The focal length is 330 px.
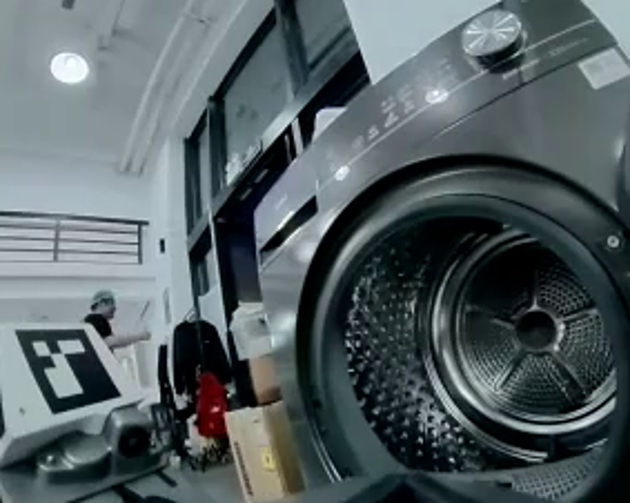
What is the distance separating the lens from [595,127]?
21.2 cm

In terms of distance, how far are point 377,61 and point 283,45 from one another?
205.3 cm

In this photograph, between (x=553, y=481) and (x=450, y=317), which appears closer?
(x=553, y=481)

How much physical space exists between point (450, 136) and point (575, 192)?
13.5 centimetres

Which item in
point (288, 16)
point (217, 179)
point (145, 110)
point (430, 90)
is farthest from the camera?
point (145, 110)

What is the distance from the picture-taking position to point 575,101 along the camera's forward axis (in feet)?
0.744

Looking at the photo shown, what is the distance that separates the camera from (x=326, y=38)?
2991 millimetres

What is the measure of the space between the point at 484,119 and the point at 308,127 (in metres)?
2.675

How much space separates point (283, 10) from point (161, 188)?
2.965 m

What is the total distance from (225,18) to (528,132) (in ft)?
15.464

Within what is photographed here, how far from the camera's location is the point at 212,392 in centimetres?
290.5

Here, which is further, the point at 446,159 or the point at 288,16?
the point at 288,16

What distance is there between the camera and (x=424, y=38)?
1.475m

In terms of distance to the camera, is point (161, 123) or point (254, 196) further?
point (161, 123)

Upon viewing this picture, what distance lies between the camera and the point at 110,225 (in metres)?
5.235

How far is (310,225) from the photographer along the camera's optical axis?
47.7 centimetres

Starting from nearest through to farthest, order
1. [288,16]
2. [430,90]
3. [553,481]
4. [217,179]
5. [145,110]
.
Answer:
[553,481], [430,90], [288,16], [217,179], [145,110]

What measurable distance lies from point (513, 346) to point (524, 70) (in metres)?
0.604

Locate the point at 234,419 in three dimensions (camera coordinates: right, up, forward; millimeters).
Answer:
(-383, -723, 1386)

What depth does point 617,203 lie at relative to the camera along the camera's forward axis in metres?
0.192

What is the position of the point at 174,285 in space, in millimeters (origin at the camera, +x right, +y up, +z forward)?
(-1776, -395, 4243)

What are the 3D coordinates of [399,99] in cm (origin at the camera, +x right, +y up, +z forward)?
(9.2, 18.2, 37.6)

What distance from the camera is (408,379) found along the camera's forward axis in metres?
0.646
